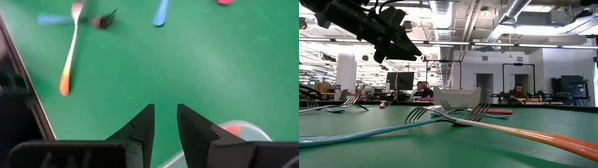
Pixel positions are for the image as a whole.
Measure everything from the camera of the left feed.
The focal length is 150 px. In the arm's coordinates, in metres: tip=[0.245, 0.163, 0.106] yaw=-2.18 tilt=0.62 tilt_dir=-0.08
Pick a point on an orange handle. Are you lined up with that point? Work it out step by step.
Orange handle: at (232, 128)
Going straight down, the gripper lands at: (186, 110)
Error right in the picture ≈ 0.055 m
Error up in the picture ≈ -0.021 m
Picture right, in the arm's axes = (cos(yaw), sin(yaw)) = (cos(-2.18), sin(-2.18)) = (-0.572, -0.820)
Picture up, in the arm's axes = (-sin(yaw), cos(yaw)) = (0.820, -0.572)
Move = error right * picture right + error up * picture up = 0.055 * (-0.572, -0.820) + (-0.021) * (0.820, -0.572) = (-0.049, -0.033) m
Goal = tip + move = (0.245, 0.163) + (-0.049, -0.033) = (0.196, 0.130) m
Distance to move = sqrt((-0.049)^2 + (-0.033)^2) = 0.059 m
Lined up (within 0.02 m)? 0.059 >= 0.02, so no
